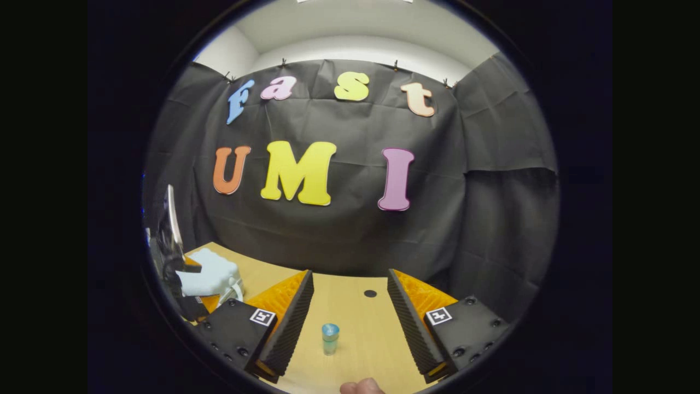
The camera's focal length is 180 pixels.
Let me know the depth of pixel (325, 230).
73.1 centimetres
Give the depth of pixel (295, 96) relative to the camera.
71.7 centimetres
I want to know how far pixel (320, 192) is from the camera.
73.0 centimetres
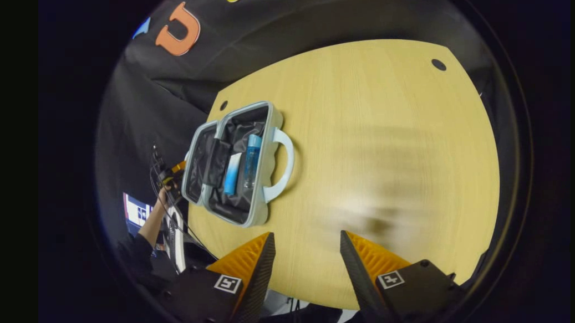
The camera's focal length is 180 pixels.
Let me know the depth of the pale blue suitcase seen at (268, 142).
37.5 centimetres
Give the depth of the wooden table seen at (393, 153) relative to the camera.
27.8 centimetres
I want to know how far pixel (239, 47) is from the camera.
48.9 centimetres
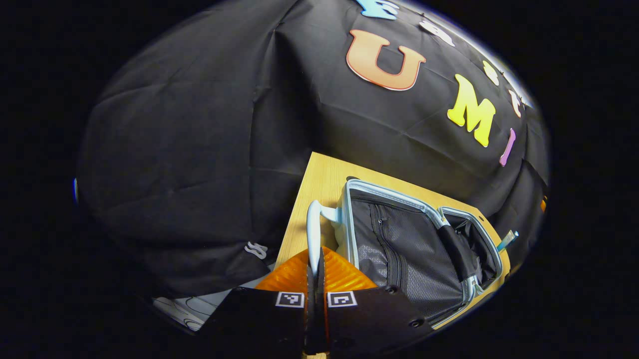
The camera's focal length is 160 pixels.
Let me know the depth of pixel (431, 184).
58.1 centimetres
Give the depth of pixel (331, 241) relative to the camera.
22.1 centimetres
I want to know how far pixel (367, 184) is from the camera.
27.5 centimetres
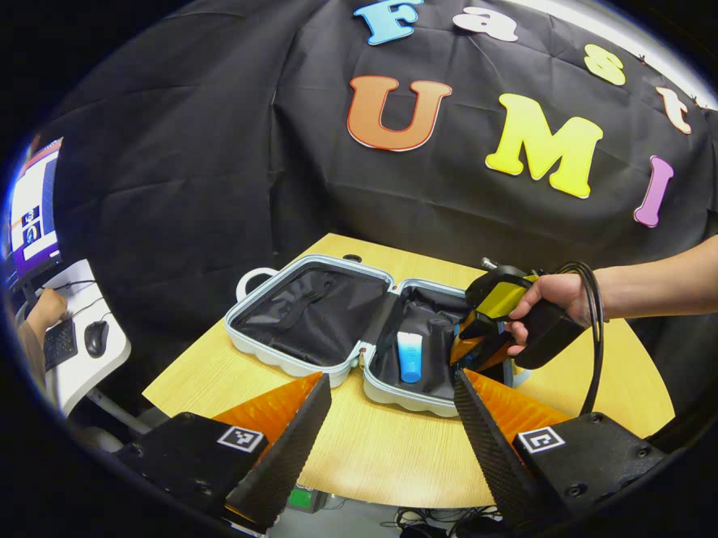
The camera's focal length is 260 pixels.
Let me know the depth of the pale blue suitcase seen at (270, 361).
33.8 centimetres
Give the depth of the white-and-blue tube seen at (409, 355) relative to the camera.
38.3 centimetres
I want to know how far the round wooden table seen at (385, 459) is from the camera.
23.7 centimetres
